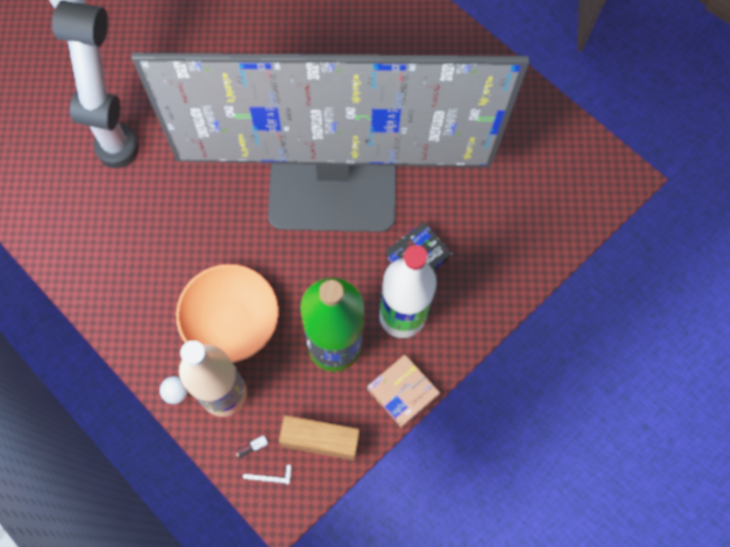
how far the block at (319, 437) from the box at (403, 391)
Use feet.
0.5
Tell me the distance from the camera to the box at (403, 391). Use feet.
4.6
From the camera, how far is point (236, 112)? Use feet.
4.2
How long would a straight line from the bowl at (228, 310) to the bottle at (213, 378) be? Use feet.
0.9
need distance point (236, 112) to point (121, 140)
Use feet.
1.1
Could you estimate how far the block at (319, 437) is from the camera? Use feet.
4.4
